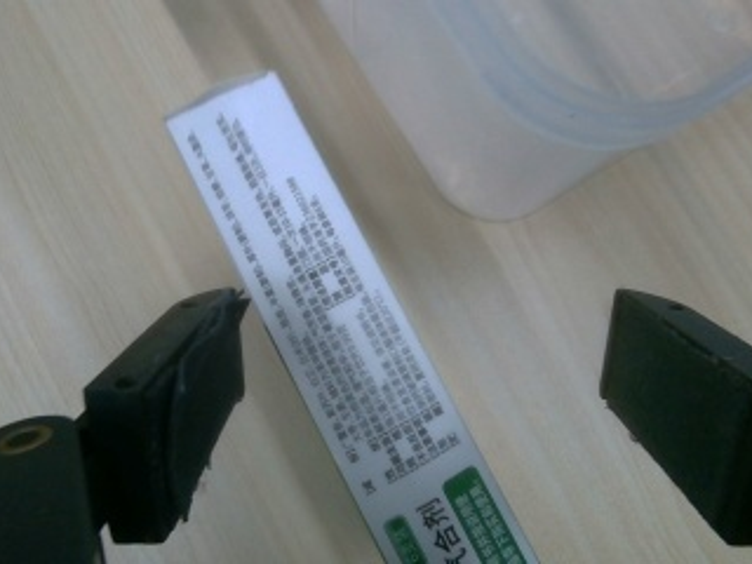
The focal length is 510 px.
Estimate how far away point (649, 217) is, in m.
0.216
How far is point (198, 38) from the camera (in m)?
0.215
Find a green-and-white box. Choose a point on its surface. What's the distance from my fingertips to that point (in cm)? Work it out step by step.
Where the fingertips would meet: at (415, 311), depth: about 11.2 cm
Green-and-white box: at (337, 341), depth: about 10.9 cm
Ahead = object depth - fingertip depth = 10.9 - 11.2 = -0.3 cm
Right of the fingertips: about -1.7 cm
Down from the fingertips: about 0.6 cm
Total distance = sqrt(ahead^2 + right^2 + down^2) = sqrt((-0.3)^2 + (-1.7)^2 + 0.6^2) = 1.8 cm
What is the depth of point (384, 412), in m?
0.107
